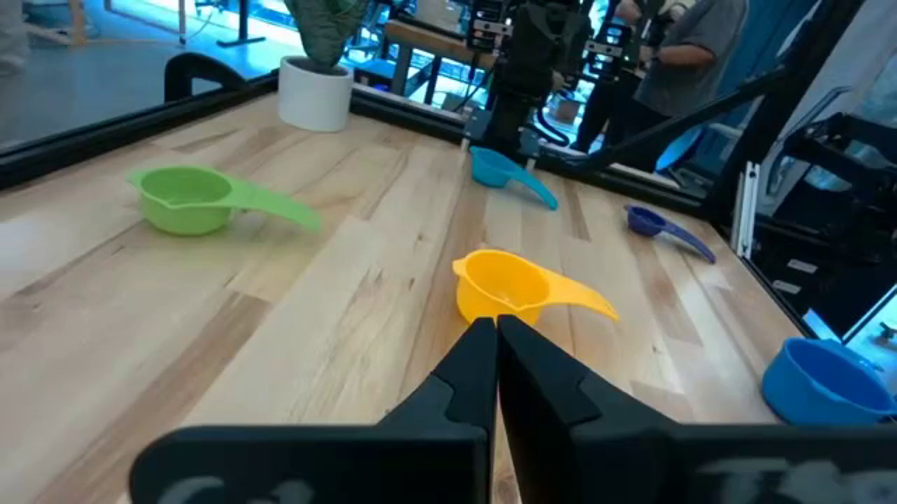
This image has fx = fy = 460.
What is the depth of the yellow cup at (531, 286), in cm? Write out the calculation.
Real span ≈ 10.8 cm
Endpoints: (457, 285), (590, 288)
Apparent span = sqrt((590 - 457)^2 + (288 - 285)^2) = 133 px
Depth = focal length * real span / apparent span = 460 * 10.8 / 133 = 37.4 cm
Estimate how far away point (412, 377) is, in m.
0.287
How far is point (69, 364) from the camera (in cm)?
22.7
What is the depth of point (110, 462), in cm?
19.2
